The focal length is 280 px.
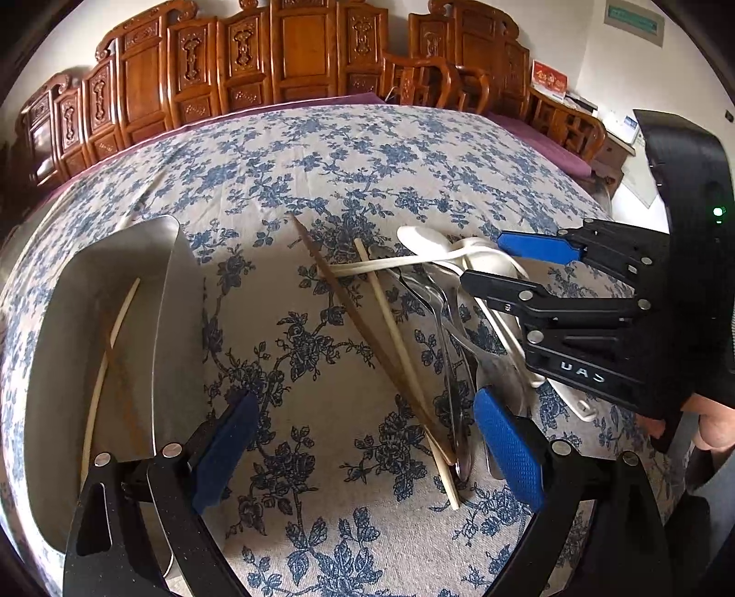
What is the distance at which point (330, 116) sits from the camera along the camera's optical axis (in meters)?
0.420

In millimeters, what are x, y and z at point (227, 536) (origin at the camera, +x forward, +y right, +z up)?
(96, -71, -114)

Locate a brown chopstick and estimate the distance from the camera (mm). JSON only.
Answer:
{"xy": [359, 317], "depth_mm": 179}

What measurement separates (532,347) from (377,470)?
0.309ft

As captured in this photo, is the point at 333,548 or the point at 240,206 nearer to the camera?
the point at 333,548

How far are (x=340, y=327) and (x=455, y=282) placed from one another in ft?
0.284

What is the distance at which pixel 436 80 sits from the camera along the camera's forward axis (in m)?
0.611

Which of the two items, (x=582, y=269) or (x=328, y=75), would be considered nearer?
(x=582, y=269)

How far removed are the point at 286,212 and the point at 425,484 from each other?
0.234 metres

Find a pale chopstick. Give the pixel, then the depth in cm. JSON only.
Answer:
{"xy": [400, 349], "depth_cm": 16.5}

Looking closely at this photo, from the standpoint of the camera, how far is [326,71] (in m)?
0.826

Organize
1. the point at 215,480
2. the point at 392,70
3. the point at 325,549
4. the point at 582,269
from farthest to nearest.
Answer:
the point at 392,70 → the point at 582,269 → the point at 325,549 → the point at 215,480

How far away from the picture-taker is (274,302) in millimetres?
181

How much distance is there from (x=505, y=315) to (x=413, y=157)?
0.849 ft

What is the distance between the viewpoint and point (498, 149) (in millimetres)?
398

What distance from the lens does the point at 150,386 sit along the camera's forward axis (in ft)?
0.443

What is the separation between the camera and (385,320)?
0.179 meters

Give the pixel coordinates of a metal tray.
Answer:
[115, 322]

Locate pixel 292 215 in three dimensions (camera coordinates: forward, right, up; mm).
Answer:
(235, -66, 86)

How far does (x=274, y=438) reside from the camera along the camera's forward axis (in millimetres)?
132
